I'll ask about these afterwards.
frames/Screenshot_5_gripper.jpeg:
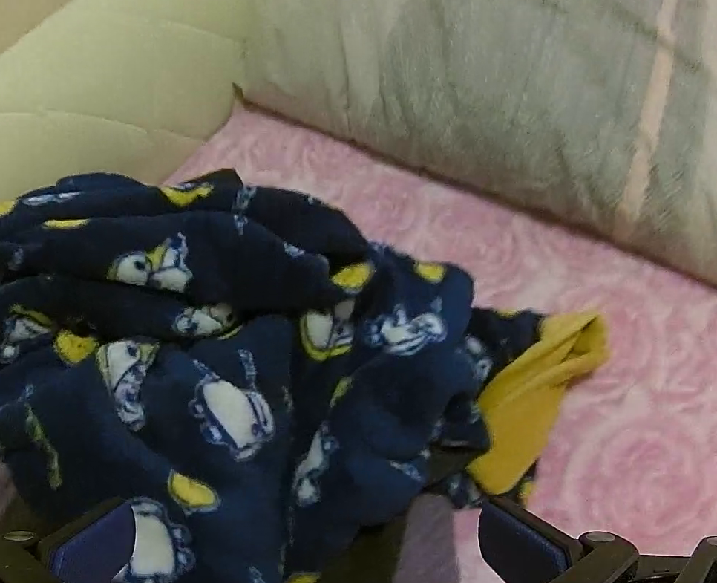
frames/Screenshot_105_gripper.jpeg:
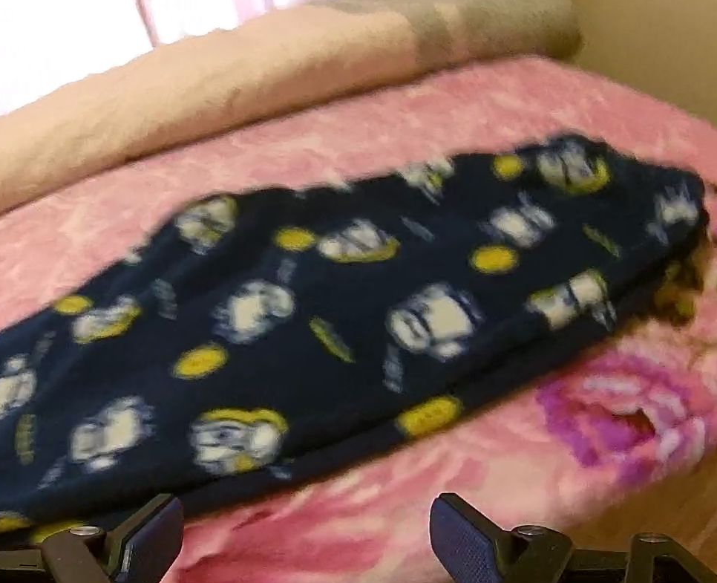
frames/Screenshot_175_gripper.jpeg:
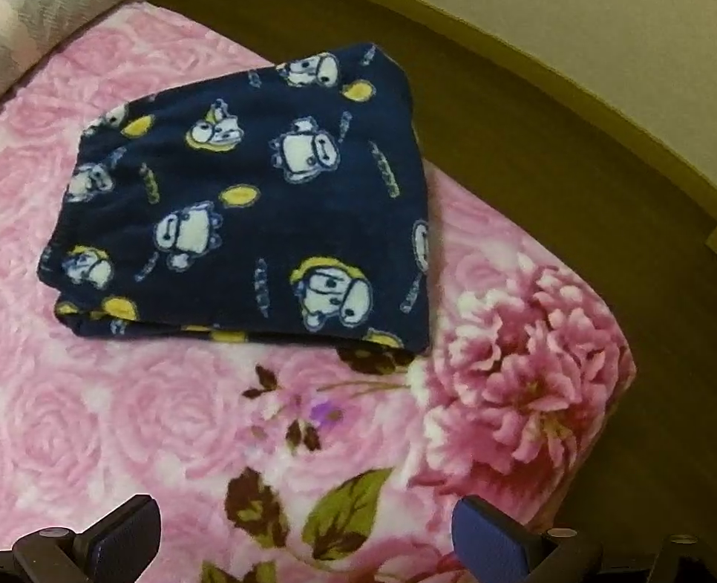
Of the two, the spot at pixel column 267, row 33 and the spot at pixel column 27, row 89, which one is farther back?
The spot at pixel column 267, row 33
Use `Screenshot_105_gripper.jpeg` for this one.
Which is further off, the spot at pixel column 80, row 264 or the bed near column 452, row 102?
The bed near column 452, row 102
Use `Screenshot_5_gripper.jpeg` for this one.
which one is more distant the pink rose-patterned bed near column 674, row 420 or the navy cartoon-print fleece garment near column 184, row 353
The pink rose-patterned bed
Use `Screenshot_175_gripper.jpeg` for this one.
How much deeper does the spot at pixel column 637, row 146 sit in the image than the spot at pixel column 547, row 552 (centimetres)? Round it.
114cm
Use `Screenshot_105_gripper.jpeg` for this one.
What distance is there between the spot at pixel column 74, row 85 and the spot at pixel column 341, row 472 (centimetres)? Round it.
124cm
